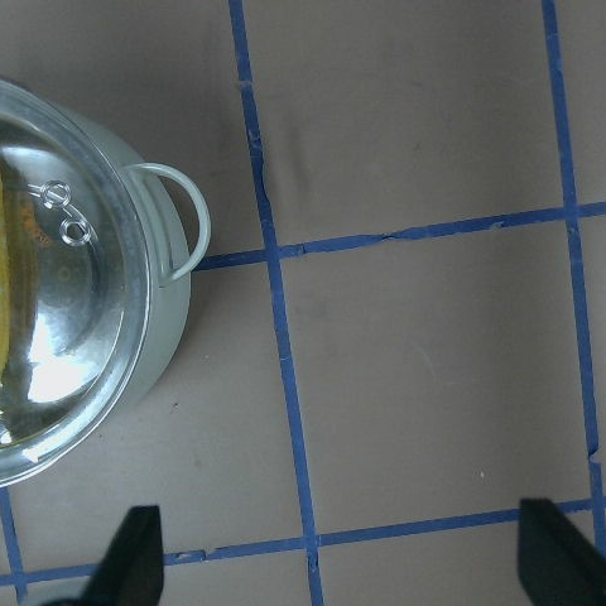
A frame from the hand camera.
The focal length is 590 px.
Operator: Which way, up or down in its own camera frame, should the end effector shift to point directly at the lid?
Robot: up
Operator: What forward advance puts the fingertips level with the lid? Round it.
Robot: 24 cm
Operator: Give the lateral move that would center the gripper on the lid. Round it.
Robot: left 20 cm
